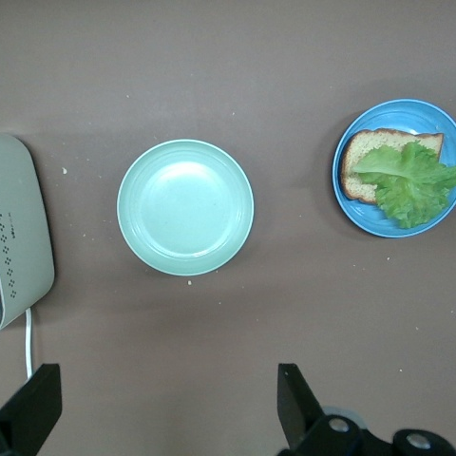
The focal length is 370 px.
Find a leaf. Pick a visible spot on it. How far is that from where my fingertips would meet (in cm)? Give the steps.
Where the fingertips would meet: at (170, 371), depth ≈ 16.4 cm
Leaf: at (413, 182), depth ≈ 51.1 cm
Forward = object depth - fingertip depth = 51.1 - 16.4 = 34.7 cm
Right of the fingertips ≈ 31.8 cm
Down from the fingertips ≈ -13.1 cm
Distance = sqrt(forward^2 + right^2 + down^2) = sqrt(34.7^2 + 31.8^2 + (-13.1)^2) = 48.9 cm
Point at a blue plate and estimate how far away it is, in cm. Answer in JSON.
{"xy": [411, 116], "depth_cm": 53.6}
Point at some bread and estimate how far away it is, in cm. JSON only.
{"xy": [367, 140], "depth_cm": 52.5}
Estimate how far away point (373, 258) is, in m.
0.574
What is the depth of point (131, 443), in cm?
61.9
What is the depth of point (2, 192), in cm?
42.7
